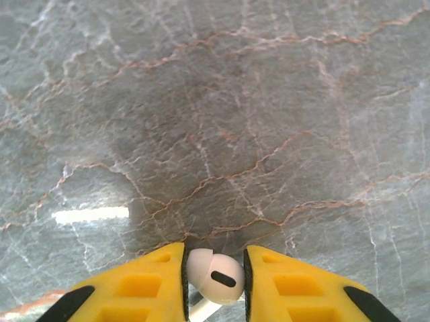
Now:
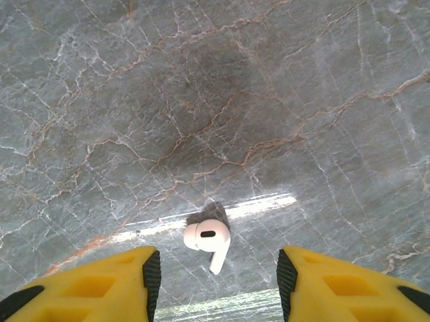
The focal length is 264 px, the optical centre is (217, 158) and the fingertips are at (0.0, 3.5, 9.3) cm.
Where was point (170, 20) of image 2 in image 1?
[234, 8]
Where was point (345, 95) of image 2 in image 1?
[429, 162]
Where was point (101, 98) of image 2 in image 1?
[101, 101]
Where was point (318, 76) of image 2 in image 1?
[407, 131]
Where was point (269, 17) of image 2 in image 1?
[372, 39]
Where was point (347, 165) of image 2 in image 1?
[404, 243]
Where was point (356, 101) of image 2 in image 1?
out of view
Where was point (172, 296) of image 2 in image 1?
out of view
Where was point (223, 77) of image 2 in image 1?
[287, 108]
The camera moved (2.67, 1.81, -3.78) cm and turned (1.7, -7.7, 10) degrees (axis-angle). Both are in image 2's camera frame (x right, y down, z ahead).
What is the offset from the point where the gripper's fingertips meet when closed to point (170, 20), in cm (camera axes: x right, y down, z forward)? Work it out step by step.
Match in image 1: (234, 8)
Lens distortion: small
Corrected for the turn = (234, 8) rotated by (-1.7, 7.7, -10) degrees = (244, 13)
Shift in x = 244 − 170 = 74 px
Pixels from centre = 244 − 217 = 27 px
Depth = (focal length × move right − pixels from centre × move ahead) ÷ shift = (264 × 2.67 − 27 × (-3.78)) ÷ 74 = (704.88 − (-102.06)) ÷ 74 = 806.94 ÷ 74 = 10.9 cm
Right of the camera = (x − centre x) × depth ÷ focal length = (170 − 217) × 10.9 ÷ 264 = -1.9 cm
Down from the camera = (y − centre y) × depth ÷ focal length = (20 − 158) × 10.9 ÷ 264 = -5.7 cm
Offset = (right, down, depth) − fingertips = (-1.9, -5.7, 10.9) − (0.0, 3.5, 9.3) = (-1.9, -9.2, 1.6) cm
Between the fingers? no
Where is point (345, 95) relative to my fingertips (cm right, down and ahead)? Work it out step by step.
Match in image 1: (429, 162)
Lens distortion: small
Corrected for the turn = (429, 162) rotated by (-1.7, 7.7, -10) degrees = (492, 126)
Shift in x = 492 − 345 = 147 px
Pixels from centre = 492 − 217 = 275 px
Depth = (focal length × move right − pixels from centre × move ahead) ÷ shift = (264 × 2.67 − 275 × (-3.78)) ÷ 147 = (704.88 − (-1039.5)) ÷ 147 = 1744.38 ÷ 147 = 11.9 cm
Right of the camera = (x − centre x) × depth ÷ focal length = (345 − 217) × 11.9 ÷ 264 = 5.8 cm
Down from the camera = (y − centre y) × depth ÷ focal length = (95 − 158) × 11.9 ÷ 264 = -2.8 cm
Offset = (right, down, depth) − fingertips = (5.8, -2.8, 11.9) − (0.0, 3.5, 9.3) = (5.8, -6.3, 2.6) cm
Between the fingers? no
